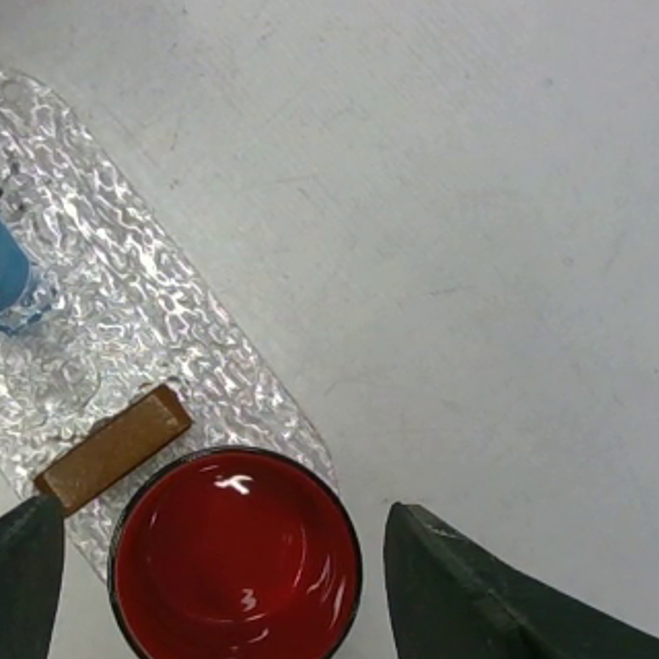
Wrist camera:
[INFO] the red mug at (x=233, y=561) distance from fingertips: 8.4 inches
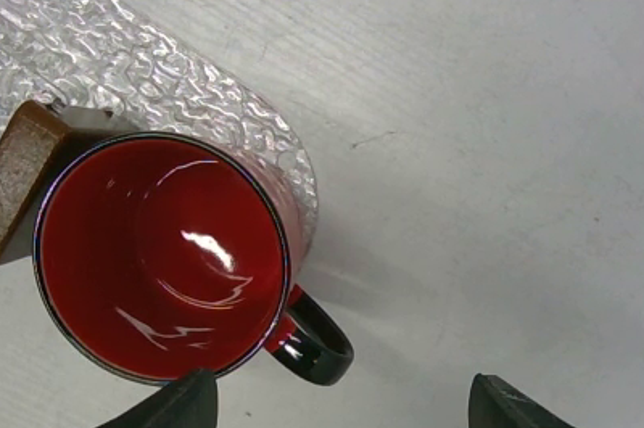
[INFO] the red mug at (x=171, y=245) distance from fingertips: 6.7 inches
